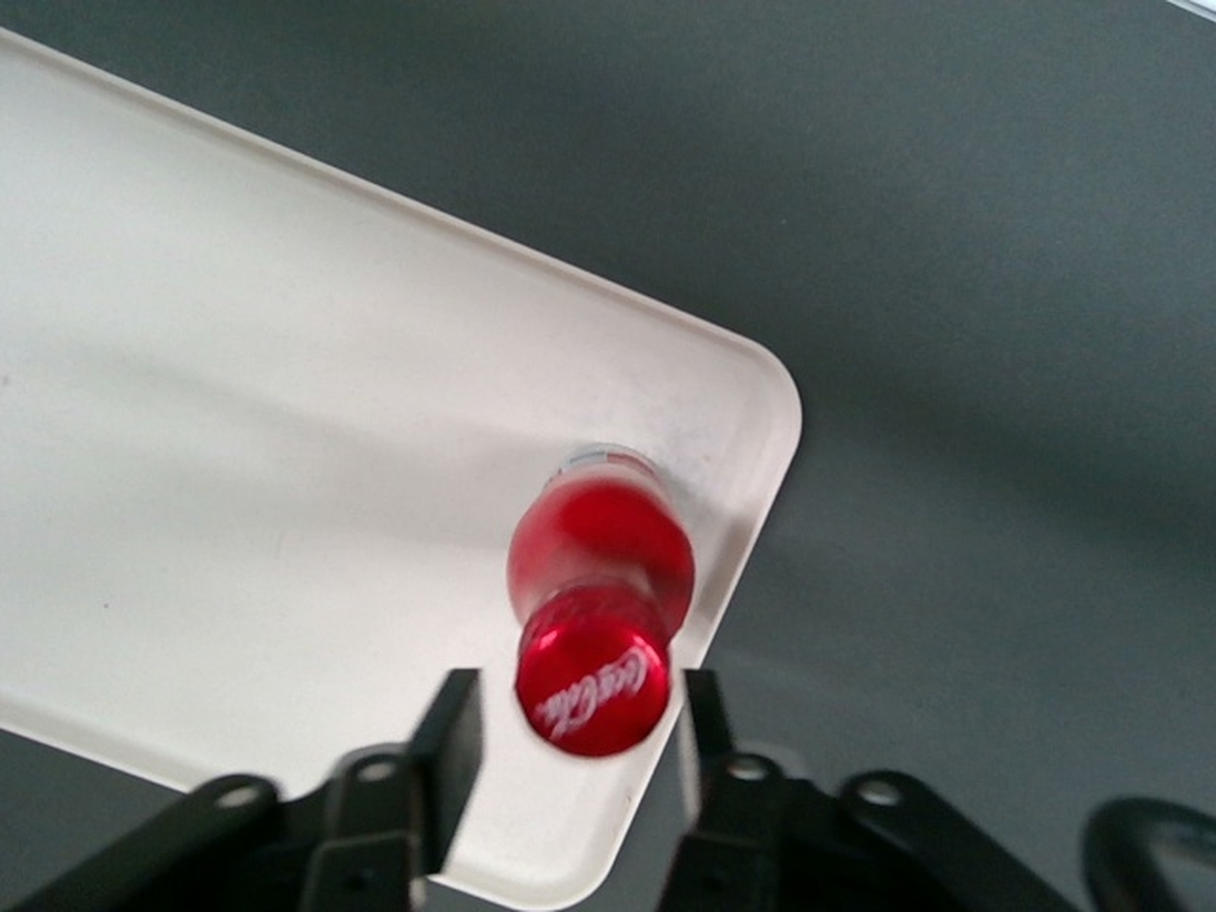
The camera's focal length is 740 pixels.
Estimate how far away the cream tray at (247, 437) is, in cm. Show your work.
Real size ~ 27.4 cm
Edges: (170, 784), (413, 202)
Size in the image = sqrt((413 - 170)**2 + (784 - 202)**2) = 631 px
Depth = focal length * real size / size in the image = 740 * 27.4 / 631 = 32.1 cm
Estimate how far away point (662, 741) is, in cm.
32.5
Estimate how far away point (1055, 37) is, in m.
0.29
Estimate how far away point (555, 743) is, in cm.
13.5
